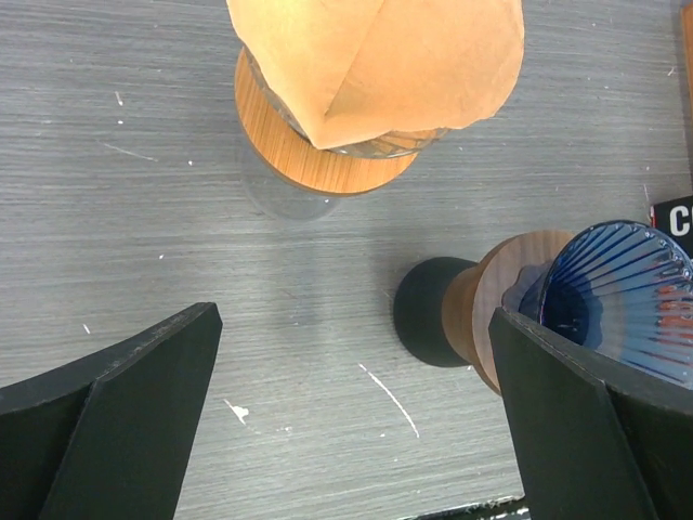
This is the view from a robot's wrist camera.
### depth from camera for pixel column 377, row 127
Pixel column 377, row 127 sits about 6.2in away.

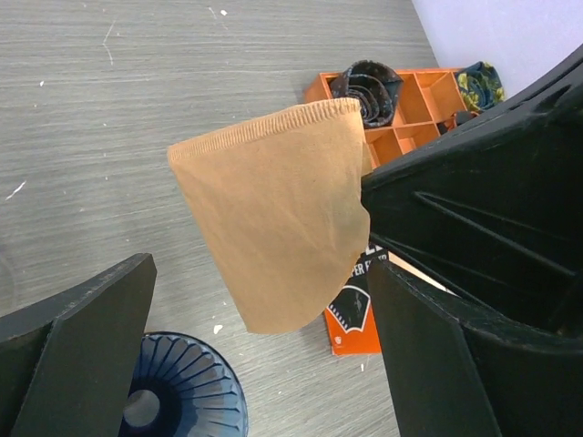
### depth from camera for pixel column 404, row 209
Pixel column 404, row 209 sits about 5.3in away.

